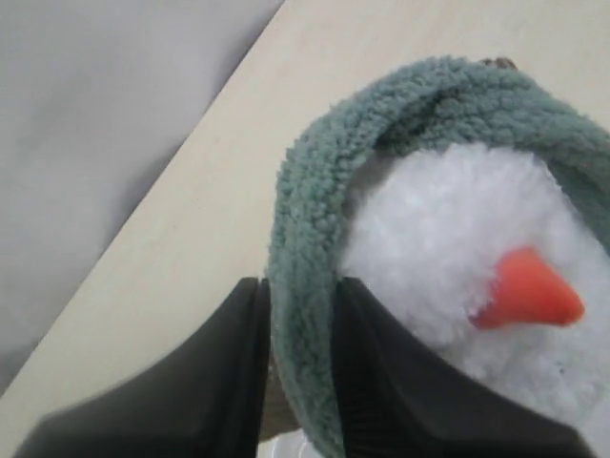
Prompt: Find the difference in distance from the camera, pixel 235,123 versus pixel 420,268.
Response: approx. 12.3 in

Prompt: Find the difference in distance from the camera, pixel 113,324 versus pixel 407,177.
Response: approx. 10.1 in

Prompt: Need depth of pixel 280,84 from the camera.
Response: approx. 17.8 in

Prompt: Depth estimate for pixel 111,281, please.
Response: approx. 16.8 in

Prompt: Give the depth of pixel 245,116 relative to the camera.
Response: approx. 17.9 in

